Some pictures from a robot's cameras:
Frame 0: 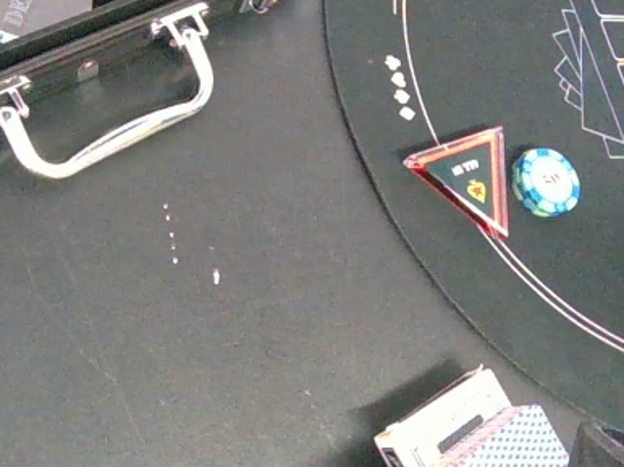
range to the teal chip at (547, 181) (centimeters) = 37.4
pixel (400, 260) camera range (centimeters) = 33.5
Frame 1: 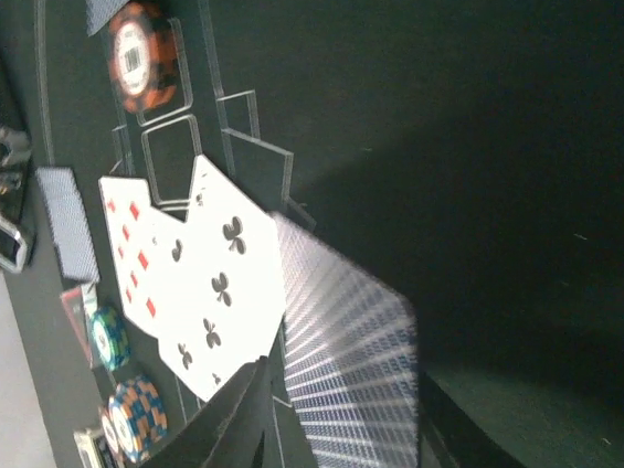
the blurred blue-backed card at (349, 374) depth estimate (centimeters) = 9.9
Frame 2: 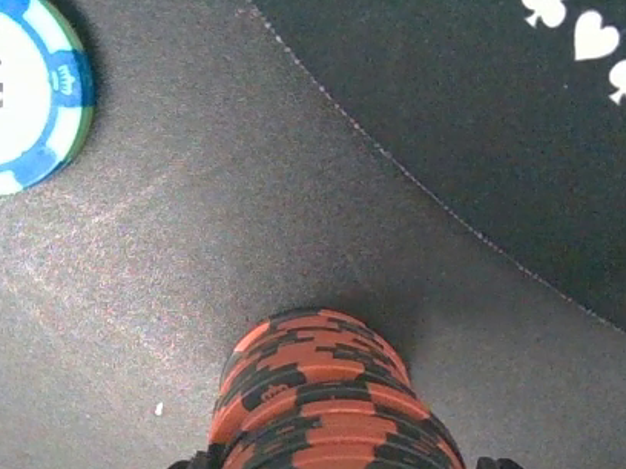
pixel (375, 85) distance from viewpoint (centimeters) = 11.4
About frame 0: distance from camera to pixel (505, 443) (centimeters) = 27.9
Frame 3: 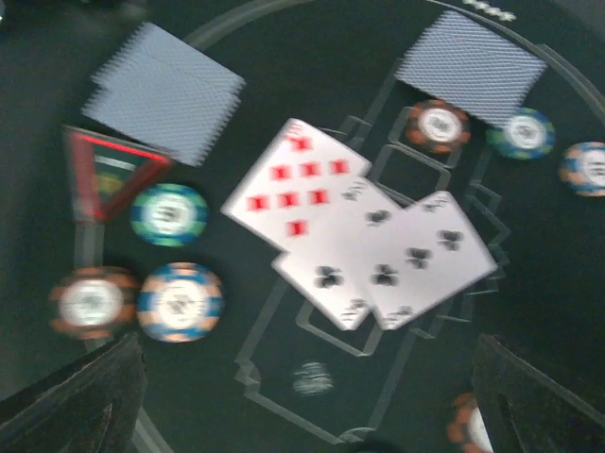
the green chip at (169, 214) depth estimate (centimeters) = 23.0
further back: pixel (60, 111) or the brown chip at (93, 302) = pixel (60, 111)
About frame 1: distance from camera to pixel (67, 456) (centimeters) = 57.2
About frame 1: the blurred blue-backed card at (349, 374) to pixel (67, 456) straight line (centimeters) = 63.5
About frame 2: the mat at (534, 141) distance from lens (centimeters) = 11.6
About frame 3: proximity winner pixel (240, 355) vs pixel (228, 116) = pixel (240, 355)
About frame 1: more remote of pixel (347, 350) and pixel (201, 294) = pixel (201, 294)
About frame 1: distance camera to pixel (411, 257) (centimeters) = 10.5
